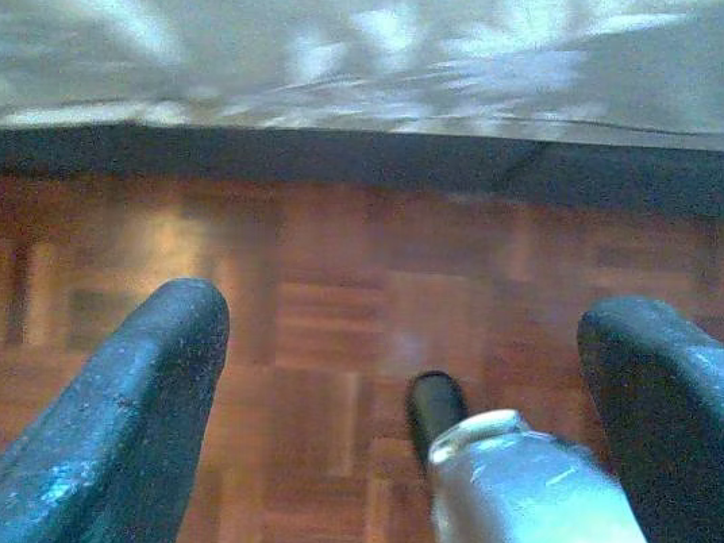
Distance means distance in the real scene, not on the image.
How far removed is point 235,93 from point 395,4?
5.47 inches

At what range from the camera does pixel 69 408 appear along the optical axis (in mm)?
62

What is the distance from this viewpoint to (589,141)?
435 millimetres

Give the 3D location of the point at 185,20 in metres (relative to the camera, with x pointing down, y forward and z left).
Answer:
(-0.143, 0.314, 0.101)

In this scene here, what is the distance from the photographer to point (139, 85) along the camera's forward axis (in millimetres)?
379

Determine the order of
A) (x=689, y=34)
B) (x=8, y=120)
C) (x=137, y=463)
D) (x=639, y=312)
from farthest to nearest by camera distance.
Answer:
(x=8, y=120) → (x=689, y=34) → (x=639, y=312) → (x=137, y=463)

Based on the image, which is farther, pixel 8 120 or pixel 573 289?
pixel 573 289

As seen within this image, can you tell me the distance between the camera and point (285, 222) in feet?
2.242

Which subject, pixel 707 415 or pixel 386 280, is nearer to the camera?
pixel 707 415

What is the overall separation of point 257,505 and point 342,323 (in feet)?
0.833

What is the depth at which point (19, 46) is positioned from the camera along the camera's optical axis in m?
0.338

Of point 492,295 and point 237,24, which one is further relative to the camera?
point 492,295

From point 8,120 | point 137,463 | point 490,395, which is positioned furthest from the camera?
point 490,395

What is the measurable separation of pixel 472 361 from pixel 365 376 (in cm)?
13.3

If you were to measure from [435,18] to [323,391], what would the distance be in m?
0.478

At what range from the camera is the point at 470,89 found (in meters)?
0.371

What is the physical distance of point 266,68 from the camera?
0.355 metres

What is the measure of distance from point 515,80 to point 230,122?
213 mm

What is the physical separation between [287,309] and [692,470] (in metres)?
0.626

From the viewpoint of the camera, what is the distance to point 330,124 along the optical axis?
1.391 feet

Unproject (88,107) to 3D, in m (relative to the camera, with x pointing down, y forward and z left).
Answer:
(-0.121, 0.405, 0.203)

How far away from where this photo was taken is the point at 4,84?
1.247ft

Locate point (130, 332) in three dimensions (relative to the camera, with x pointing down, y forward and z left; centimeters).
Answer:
(0.9, 7.6, 3.2)
